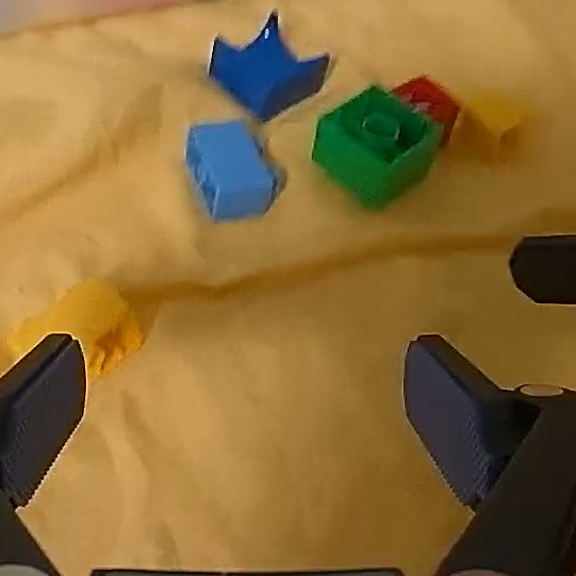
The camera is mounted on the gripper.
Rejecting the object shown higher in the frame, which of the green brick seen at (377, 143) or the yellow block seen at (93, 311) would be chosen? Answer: The yellow block
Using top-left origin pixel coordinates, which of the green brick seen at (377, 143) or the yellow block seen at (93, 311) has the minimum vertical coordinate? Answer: The green brick
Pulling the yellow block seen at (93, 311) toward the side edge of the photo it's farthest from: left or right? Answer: Right
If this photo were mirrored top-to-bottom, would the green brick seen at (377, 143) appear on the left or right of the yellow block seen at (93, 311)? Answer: Right
